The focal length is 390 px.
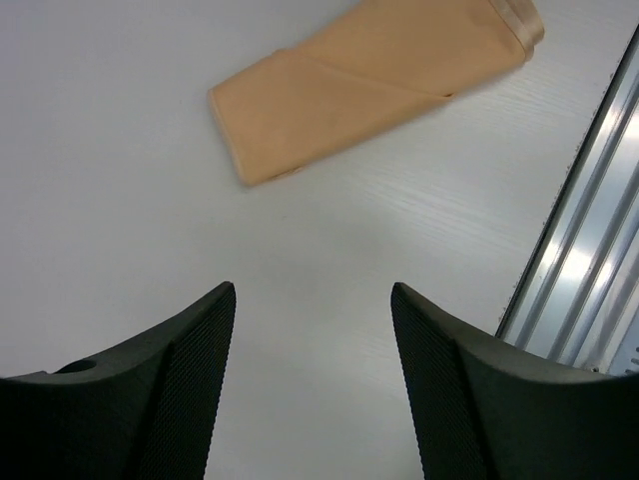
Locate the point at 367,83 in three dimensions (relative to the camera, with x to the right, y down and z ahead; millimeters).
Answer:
(40, -133, 327)

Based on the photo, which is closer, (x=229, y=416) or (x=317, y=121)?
(x=317, y=121)

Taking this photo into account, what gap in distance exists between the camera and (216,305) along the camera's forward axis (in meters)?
0.120

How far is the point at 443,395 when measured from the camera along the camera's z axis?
0.304ft

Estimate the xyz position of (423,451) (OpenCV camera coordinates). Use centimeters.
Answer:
(2.9, 5.9, 11.0)

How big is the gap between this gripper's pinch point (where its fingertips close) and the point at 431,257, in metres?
0.231

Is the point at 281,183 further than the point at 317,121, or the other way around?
the point at 281,183

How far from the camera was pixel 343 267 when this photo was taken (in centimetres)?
36.7

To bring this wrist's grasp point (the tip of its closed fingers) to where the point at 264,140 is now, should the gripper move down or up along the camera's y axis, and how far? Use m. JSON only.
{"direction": "up", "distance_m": 0.108}

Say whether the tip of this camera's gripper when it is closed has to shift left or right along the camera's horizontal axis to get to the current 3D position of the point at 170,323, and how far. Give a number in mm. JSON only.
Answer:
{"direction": "left", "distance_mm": 36}

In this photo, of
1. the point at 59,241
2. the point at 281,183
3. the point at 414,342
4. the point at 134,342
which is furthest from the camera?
the point at 59,241

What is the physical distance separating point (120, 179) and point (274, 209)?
0.533 ft

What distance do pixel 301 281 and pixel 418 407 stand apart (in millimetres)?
262

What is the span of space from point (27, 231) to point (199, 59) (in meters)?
0.258

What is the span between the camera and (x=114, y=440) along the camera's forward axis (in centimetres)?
6.3

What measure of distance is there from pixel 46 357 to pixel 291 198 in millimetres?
321

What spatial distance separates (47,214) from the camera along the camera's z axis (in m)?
0.408

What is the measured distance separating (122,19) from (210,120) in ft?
0.443

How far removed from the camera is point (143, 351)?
0.271ft

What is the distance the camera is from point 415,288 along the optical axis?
359 mm

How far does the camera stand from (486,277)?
1.146 ft

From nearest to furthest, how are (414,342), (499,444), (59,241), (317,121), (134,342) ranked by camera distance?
(499,444) → (134,342) → (414,342) → (317,121) → (59,241)

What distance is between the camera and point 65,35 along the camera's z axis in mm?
390

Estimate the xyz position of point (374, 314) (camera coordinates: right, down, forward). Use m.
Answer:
(0.051, 0.067, 0.366)

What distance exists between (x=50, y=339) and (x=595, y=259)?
1.781ft

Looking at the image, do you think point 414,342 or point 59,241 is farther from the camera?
point 59,241

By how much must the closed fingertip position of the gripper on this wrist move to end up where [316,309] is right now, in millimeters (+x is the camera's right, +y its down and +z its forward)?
(-1, 46, 224)
